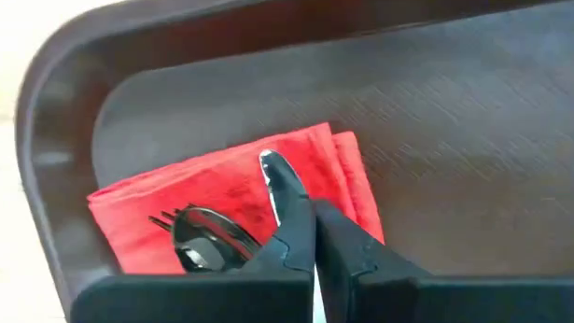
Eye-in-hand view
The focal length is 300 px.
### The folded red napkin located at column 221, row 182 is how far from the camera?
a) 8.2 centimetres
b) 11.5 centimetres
b

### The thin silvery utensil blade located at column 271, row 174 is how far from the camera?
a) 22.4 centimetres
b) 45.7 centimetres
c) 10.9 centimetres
c

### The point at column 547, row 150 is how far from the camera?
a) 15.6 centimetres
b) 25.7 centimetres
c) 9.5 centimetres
c

